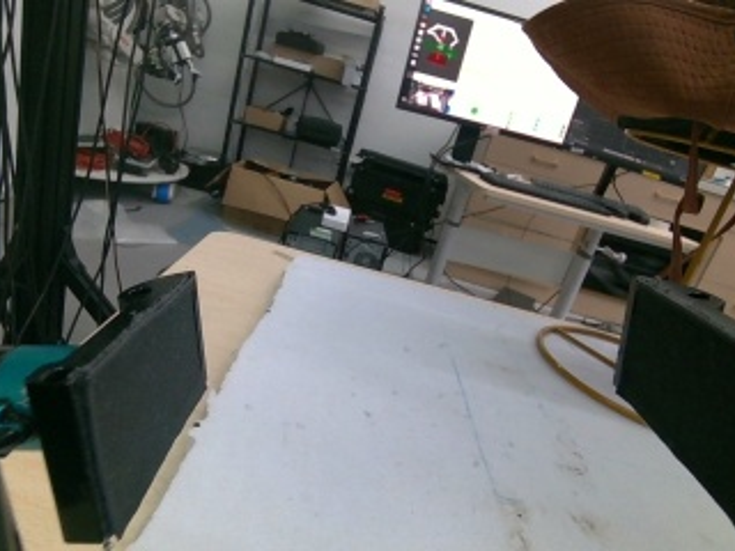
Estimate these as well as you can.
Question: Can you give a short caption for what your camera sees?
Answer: An open black gripper over a white-covered table in a cluttered lab, with a brown hat on a stand at the right.

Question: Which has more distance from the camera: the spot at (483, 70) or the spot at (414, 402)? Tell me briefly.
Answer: Looks like the spot at (483, 70).

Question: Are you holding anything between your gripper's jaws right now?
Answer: No, the jaws are open with nothing held between them.

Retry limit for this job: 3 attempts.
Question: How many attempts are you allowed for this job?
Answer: 3 attempts

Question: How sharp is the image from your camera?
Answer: Somewhat soft and low-resolution

